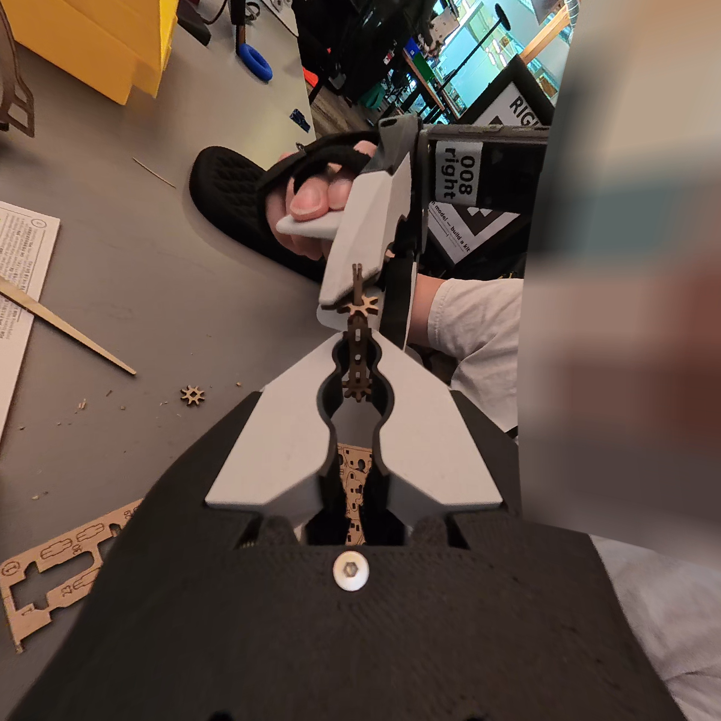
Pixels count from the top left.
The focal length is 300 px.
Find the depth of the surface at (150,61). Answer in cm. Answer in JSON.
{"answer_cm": 25.0}

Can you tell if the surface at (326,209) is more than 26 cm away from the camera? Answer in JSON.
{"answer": false}

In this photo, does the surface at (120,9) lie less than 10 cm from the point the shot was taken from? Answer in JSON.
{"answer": false}

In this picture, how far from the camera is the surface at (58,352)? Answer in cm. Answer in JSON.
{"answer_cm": 16.7}

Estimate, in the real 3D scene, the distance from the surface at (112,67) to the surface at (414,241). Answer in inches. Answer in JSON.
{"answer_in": 11.8}

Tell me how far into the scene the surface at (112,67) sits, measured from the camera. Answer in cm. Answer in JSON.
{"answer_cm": 25.2}

